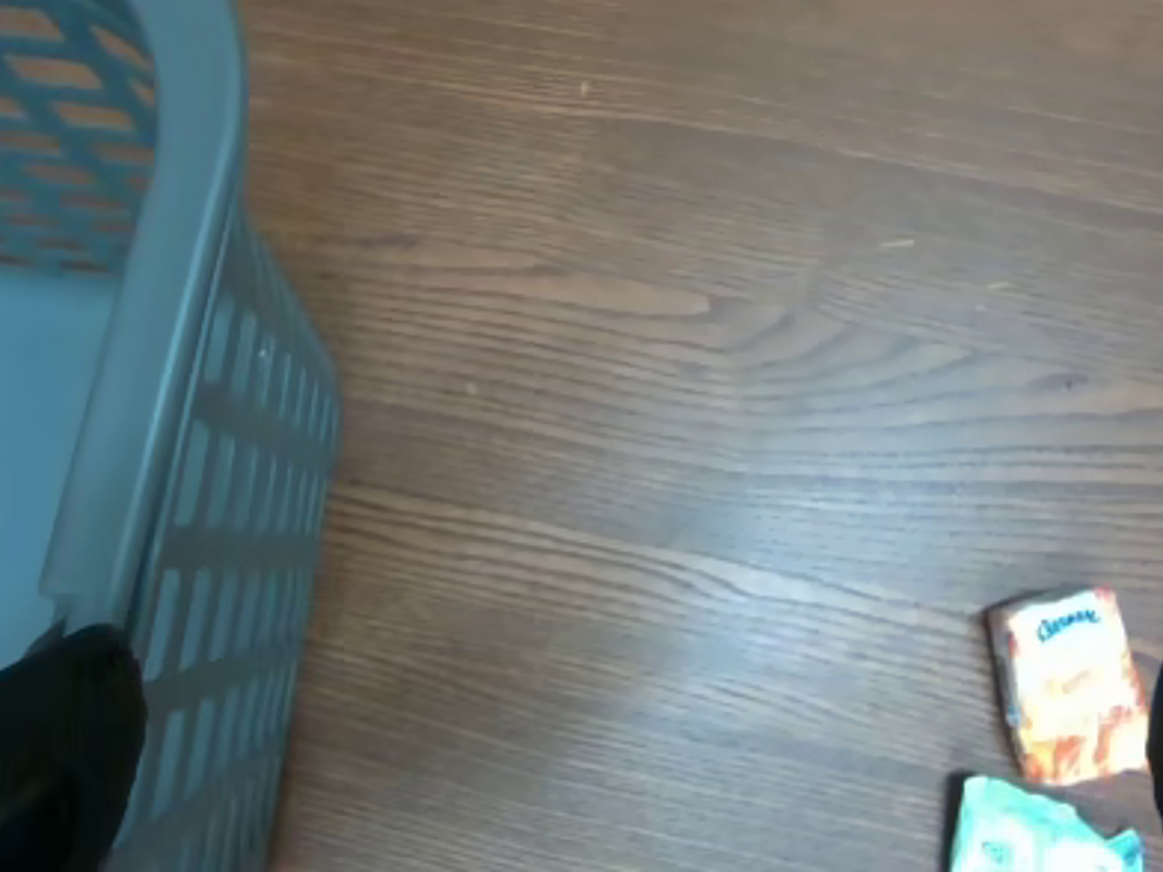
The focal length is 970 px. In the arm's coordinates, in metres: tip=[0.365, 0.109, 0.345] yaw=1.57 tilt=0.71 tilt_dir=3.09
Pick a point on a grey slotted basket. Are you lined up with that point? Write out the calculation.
Grey slotted basket: pixel (129, 309)
Going straight down, the gripper lands at: (596, 614)
Offset right in the image ~ -0.087 m
Offset up in the image ~ 0.058 m
Image right, in the arm's axes = (cos(yaw), sin(yaw)) = (cos(1.57), sin(1.57)) = (0.001, 1.000)
Image up, in the arm's axes = (-sin(yaw), cos(yaw)) = (-1.000, 0.001)
Move = offset right * image right + offset up * image up = -0.087 * (0.001, 1.000) + 0.058 * (-1.000, 0.001) = (-0.058, -0.087) m
Goal = tip + move = (0.365, 0.109) + (-0.058, -0.087) = (0.307, 0.022) m
Distance to move = sqrt((-0.058)**2 + (-0.087)**2) = 0.105 m
Lined up (within 0.02 m)? 0.105 >= 0.02, so no
